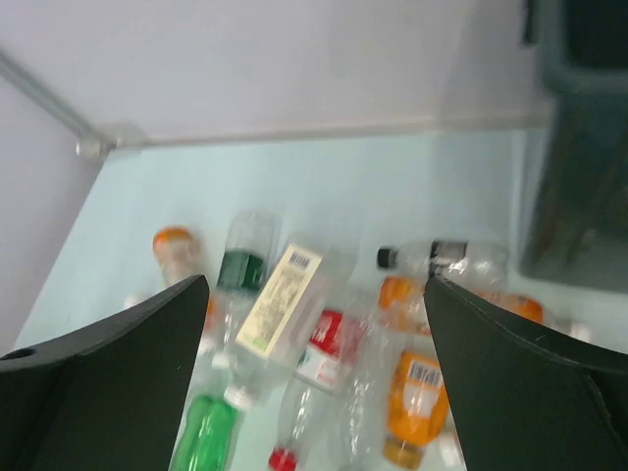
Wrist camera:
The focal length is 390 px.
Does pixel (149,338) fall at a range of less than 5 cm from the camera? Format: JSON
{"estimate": false}
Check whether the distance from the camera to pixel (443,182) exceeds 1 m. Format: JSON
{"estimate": false}
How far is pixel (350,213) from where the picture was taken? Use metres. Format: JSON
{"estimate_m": 0.583}
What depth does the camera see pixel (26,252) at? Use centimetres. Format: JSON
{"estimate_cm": 73.6}
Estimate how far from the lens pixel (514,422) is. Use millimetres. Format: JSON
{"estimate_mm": 81}
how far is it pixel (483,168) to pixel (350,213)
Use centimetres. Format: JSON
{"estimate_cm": 20.0}
